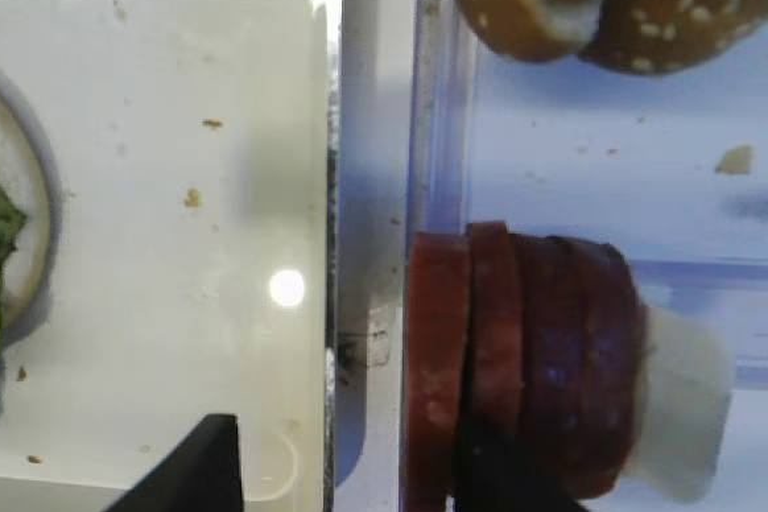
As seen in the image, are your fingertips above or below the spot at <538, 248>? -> Below
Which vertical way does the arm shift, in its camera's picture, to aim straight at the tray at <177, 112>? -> Up
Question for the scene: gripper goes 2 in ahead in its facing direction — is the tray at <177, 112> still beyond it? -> Yes
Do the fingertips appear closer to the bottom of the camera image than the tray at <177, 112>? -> Yes
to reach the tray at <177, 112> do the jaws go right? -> No
